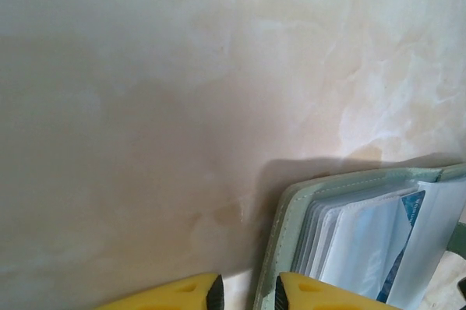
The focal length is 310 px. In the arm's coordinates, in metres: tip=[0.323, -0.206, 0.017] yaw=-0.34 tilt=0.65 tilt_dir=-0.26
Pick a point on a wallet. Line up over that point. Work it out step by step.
Wallet: at (371, 233)
Spot straight below the gripper: (238, 277)
Error right in the picture ~ 0.055 m
Error up in the picture ~ 0.001 m
Picture right, in the arm's axes = (cos(yaw), sin(yaw)) = (cos(-0.34), sin(-0.34)) = (0.943, -0.333)
Picture up, in the arm's axes = (-sin(yaw), cos(yaw)) = (0.333, 0.943)
Move = error right * picture right + error up * picture up = 0.055 * (0.943, -0.333) + 0.001 * (0.333, 0.943) = (0.052, -0.017) m
Target = tip + move = (0.323, -0.206) + (0.052, -0.017) = (0.375, -0.223) m
Distance to move = sqrt(0.052**2 + (-0.017)**2) = 0.055 m
Lined up already (within 0.02 m)? 0.055 >= 0.02, so no
